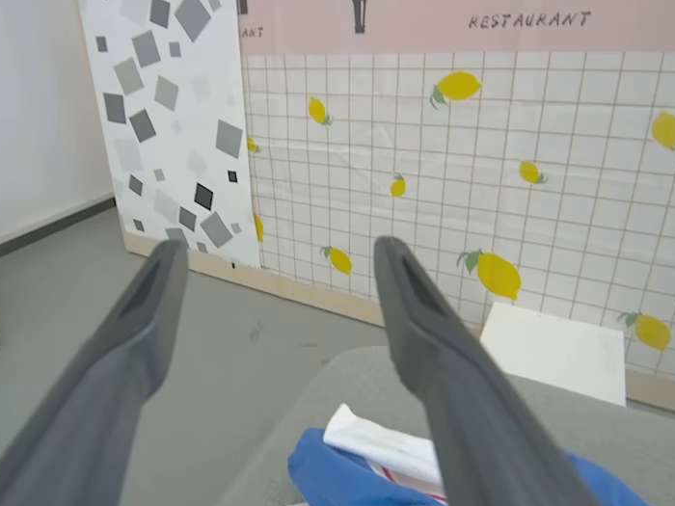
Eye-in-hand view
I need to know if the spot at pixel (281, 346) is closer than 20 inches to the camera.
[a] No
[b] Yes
a
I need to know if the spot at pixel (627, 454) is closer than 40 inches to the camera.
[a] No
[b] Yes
b
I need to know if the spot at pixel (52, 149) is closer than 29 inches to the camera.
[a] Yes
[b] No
b
